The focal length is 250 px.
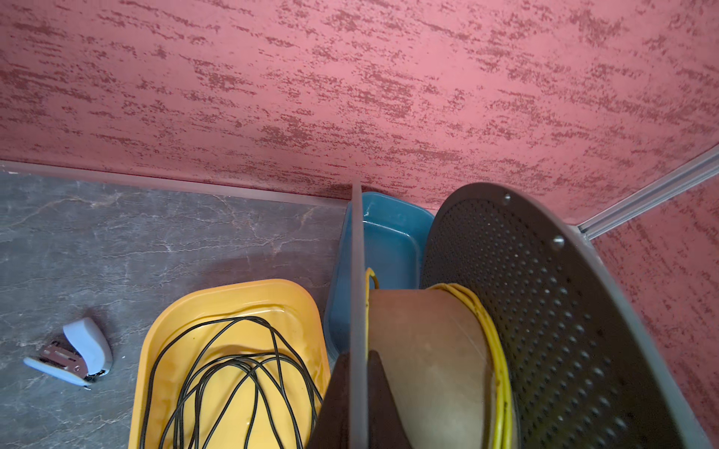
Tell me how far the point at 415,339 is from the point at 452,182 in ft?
1.369

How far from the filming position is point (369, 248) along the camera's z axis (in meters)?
0.425

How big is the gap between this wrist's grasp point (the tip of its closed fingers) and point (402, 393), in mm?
21

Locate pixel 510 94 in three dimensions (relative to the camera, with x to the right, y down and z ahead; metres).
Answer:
(0.203, -0.158, 0.333)

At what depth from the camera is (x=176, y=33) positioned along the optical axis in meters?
0.251

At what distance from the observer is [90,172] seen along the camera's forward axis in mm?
365

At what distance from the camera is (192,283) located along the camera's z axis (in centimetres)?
32.8

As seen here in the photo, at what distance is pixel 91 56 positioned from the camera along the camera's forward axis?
263 mm

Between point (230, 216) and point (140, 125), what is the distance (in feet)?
0.505

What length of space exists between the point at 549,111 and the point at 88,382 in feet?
2.036

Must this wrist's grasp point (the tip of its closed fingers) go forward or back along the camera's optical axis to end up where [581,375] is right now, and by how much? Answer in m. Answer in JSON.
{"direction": "back", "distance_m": 0.025}

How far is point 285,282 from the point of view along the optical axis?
294mm

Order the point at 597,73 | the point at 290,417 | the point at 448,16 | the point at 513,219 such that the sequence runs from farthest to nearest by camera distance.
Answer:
the point at 597,73 > the point at 290,417 > the point at 448,16 > the point at 513,219

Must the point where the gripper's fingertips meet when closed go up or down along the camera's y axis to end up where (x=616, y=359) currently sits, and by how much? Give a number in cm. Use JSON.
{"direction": "up", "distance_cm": 2.0}

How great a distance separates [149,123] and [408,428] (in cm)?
42.2

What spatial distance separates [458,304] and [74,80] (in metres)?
0.438

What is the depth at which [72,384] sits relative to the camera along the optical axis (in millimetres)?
251

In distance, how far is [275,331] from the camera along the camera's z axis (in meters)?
0.279

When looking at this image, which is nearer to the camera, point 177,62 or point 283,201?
point 177,62

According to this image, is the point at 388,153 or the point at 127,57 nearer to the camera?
the point at 127,57

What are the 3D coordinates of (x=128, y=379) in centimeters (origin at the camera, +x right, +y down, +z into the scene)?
(-24.0, 15.4, 26.5)

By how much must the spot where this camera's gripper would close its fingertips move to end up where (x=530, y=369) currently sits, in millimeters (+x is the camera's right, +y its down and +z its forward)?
(61, -3, -7)

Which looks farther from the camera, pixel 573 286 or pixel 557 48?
pixel 557 48

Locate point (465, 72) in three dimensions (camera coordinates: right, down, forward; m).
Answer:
(0.131, -0.169, 0.303)

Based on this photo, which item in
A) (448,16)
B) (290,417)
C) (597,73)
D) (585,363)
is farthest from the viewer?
(597,73)

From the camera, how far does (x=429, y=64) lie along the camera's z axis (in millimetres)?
293

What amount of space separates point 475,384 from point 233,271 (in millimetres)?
331
